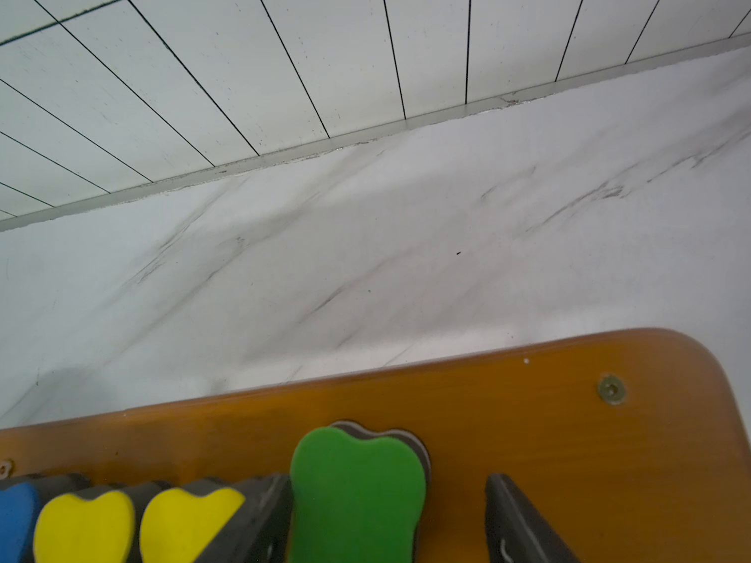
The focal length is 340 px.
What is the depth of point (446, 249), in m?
0.277
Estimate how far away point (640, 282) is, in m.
0.242
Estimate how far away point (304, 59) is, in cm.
26.4
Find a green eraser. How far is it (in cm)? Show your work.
Pixel: (357, 481)
Opposite edges: (293, 513), (418, 519)
Apparent size = sqrt((418 - 293)^2 + (519 - 513)^2) = 125 px
True size ≈ 3.4 cm
Distance from the camera = focal length * true size / apparent size = 340 * 3.4 / 125 = 9.2 cm
